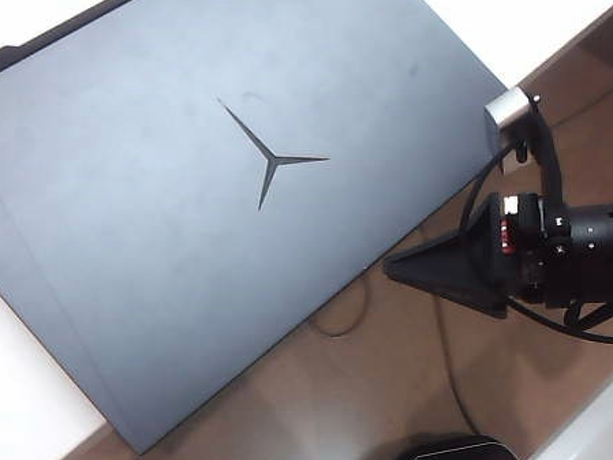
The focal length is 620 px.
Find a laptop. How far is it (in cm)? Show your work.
Position in the image: (201, 179)
Endpoints: (104, 15), (335, 292)
Apparent span = √((335 − 104)² + (292 − 15)²) = 361 px
Real span ≈ 24.9 cm
Distance = focal length × real span / apparent span = 620 × 24.9 / 361 = 42.8 cm
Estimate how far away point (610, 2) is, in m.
0.541
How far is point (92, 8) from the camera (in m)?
0.435
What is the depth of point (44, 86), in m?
0.403
